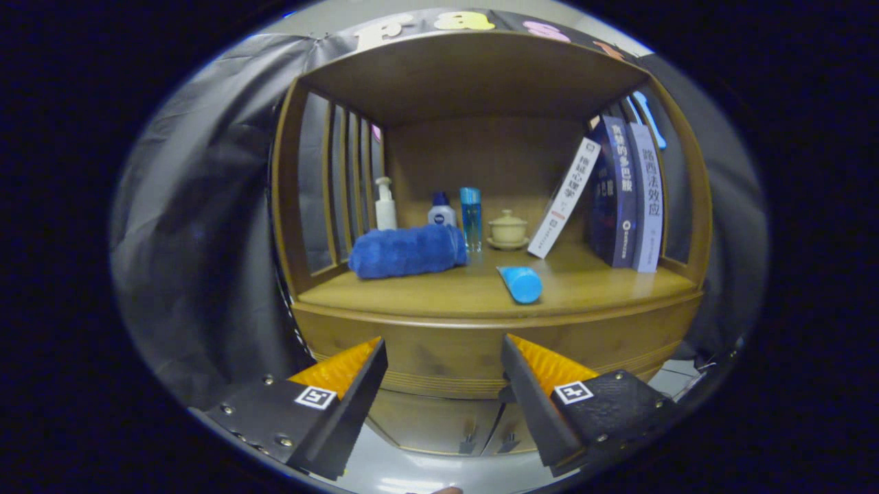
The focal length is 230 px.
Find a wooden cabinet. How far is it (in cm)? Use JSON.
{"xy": [481, 342], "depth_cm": 18.7}
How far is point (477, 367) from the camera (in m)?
0.196
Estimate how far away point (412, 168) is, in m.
0.502
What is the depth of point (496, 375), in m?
0.195
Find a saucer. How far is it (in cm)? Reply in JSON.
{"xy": [507, 245], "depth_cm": 41.1}
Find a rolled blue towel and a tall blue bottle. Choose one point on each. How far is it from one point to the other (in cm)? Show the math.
Rolled blue towel: pixel (406, 250), depth ≈ 29.7 cm
Tall blue bottle: pixel (470, 217), depth ≈ 43.9 cm
Offset in the image plane ≈ 12.9 cm
Depth offset = 43.9 - 29.7 = 14.2 cm
Total distance = sqrt(offset in the image plane^2 + depth offset^2) = sqrt(12.9^2 + 14.2^2) = 19.2 cm
